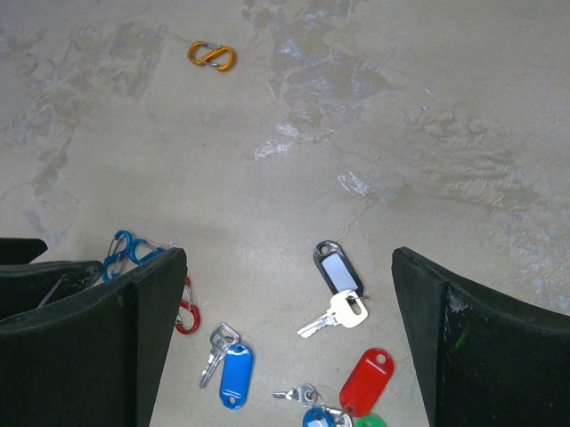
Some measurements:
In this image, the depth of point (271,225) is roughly 27.4 centimeters.
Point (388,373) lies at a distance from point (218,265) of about 14.9 centimeters.
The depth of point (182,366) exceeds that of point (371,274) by 4.0 centimeters.
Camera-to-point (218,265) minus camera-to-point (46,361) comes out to 21.9 centimeters.
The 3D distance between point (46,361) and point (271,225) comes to 21.2 centimeters.
